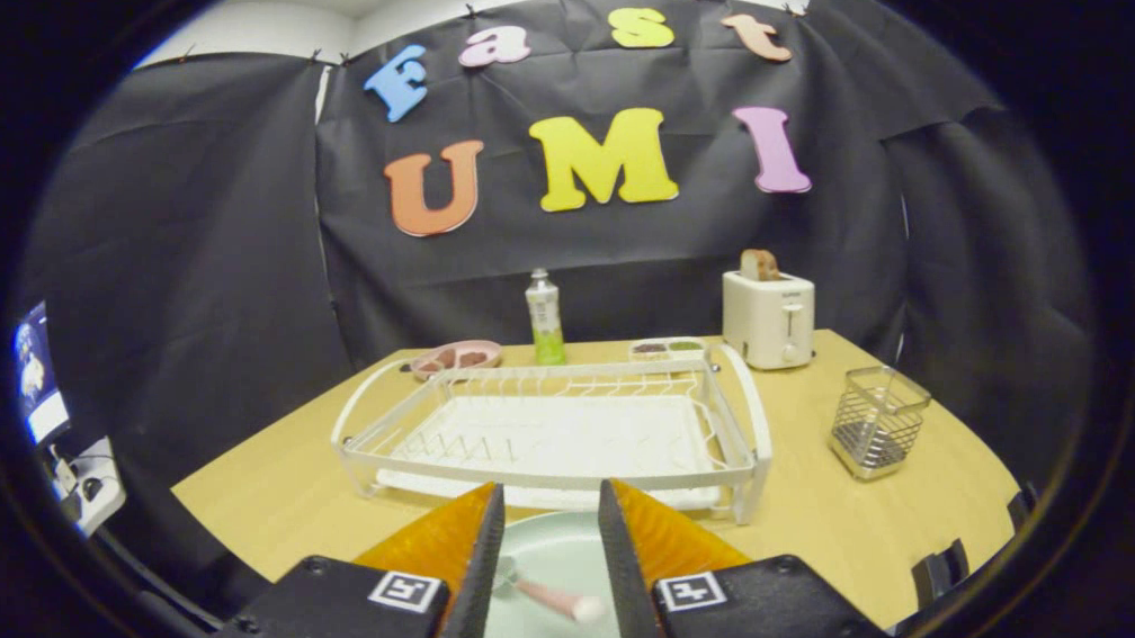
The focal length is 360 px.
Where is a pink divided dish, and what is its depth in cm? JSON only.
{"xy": [457, 357], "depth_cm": 78.8}
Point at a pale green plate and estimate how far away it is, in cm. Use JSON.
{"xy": [553, 560], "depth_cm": 24.0}
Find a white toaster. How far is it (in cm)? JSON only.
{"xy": [769, 319], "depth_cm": 52.7}
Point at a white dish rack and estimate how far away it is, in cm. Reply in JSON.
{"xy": [560, 430], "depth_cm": 47.1}
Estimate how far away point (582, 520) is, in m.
0.27
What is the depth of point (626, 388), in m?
0.56
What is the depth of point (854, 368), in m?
0.49
